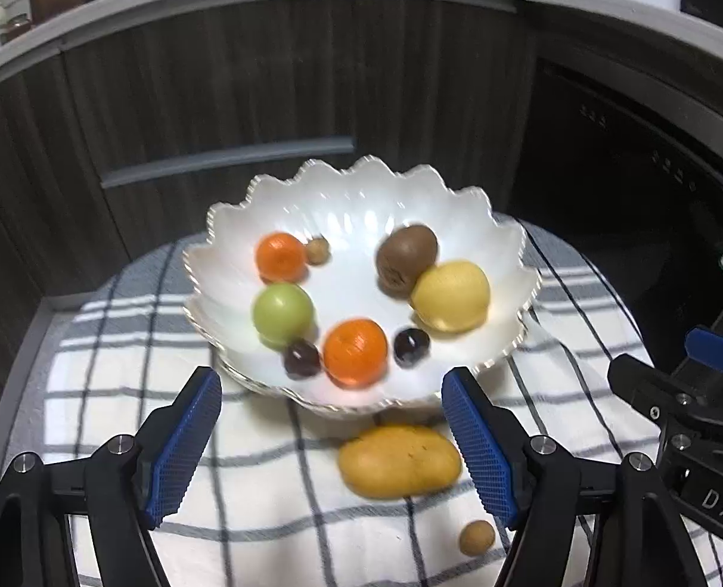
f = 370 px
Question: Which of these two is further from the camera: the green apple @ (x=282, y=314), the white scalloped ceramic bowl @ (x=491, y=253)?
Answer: the white scalloped ceramic bowl

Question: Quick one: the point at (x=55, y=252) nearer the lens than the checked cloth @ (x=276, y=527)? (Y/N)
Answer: N

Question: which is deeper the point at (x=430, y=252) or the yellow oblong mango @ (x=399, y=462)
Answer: the point at (x=430, y=252)

